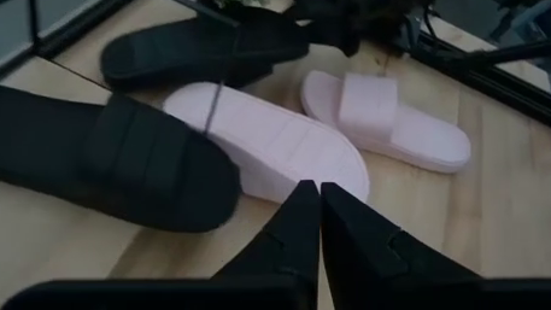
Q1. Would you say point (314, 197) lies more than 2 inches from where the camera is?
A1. yes

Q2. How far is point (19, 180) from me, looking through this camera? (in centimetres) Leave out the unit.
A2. 33.0

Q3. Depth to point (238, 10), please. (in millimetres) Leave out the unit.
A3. 501

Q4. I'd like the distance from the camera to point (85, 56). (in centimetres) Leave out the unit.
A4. 48.7

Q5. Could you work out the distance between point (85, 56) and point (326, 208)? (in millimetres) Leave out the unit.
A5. 490

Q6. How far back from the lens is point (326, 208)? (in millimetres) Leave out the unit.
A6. 88

